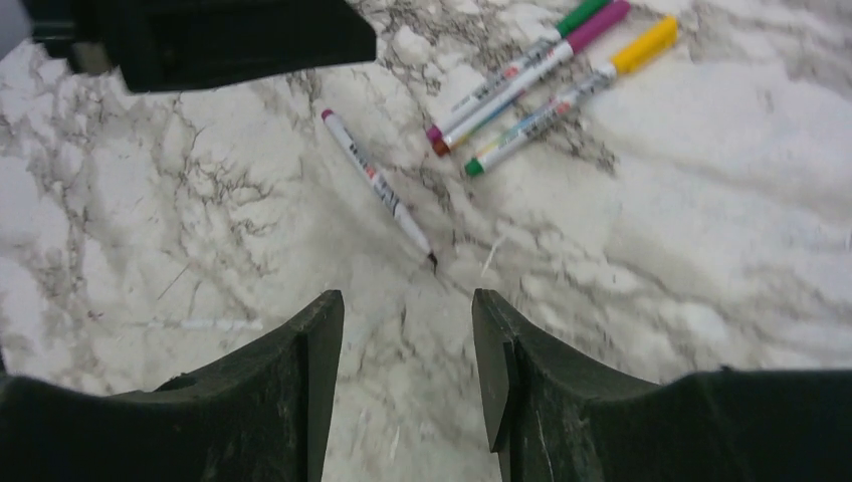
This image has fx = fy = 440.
Prompt: To slide the yellow cap near x=658, y=39 away from the centre of the photo, which side of it should I push, left or right? Return JSON.
Response: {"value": "left"}

Prompt: To bring the magenta cap near x=587, y=30 to the middle of the view, should the viewport pan left or right? Return JSON.
Response: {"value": "right"}

Prompt: Were the yellow cap near x=658, y=39 dragged directly away from the gripper, would it drift left or right in this view? Return JSON.
Response: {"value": "right"}

